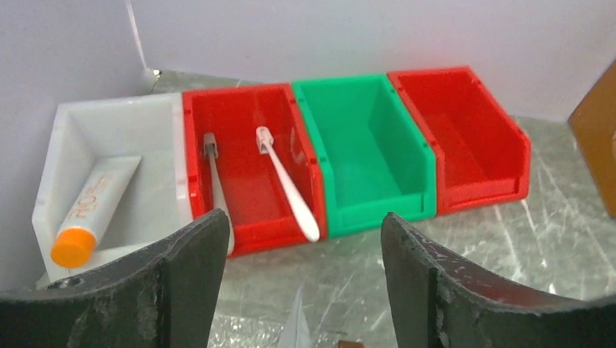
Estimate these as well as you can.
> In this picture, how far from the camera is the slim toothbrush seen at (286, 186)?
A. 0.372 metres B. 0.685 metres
A.
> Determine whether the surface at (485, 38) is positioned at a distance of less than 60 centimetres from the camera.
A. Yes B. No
A.
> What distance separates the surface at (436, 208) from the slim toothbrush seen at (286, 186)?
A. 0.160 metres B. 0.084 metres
A.
